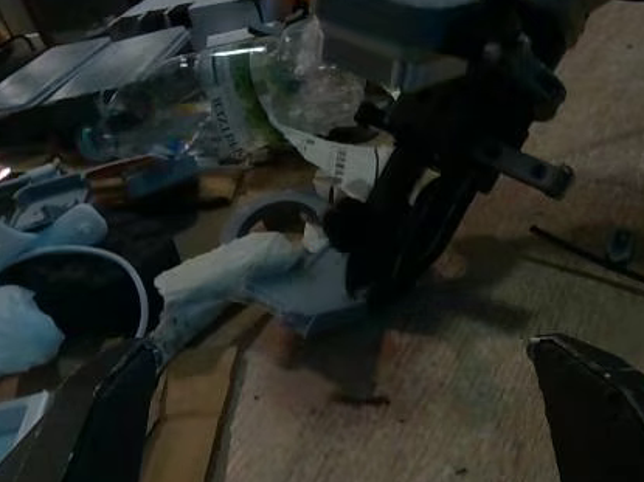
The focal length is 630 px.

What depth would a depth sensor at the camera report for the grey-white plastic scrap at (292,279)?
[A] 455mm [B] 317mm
[B]
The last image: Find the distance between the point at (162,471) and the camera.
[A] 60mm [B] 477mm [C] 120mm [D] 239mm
[D]
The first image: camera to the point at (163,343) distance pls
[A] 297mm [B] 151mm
[A]
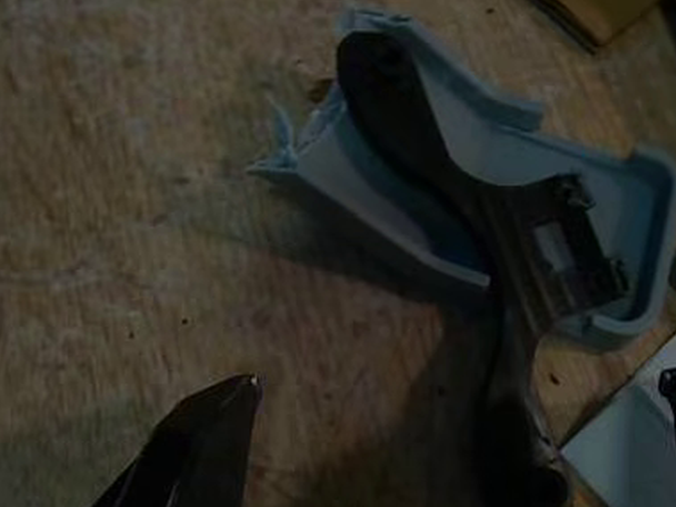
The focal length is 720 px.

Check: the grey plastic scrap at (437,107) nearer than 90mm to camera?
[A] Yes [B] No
[B]
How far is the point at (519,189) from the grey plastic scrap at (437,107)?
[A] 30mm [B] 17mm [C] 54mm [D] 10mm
[A]
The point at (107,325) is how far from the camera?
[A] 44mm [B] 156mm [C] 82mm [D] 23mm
[B]
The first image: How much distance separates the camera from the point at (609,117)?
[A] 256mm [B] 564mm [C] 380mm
[C]
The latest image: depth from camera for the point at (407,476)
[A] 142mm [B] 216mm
[A]
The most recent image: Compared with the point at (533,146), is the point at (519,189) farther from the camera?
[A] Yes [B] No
[B]
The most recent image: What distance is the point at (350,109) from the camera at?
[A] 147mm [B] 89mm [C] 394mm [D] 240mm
[A]
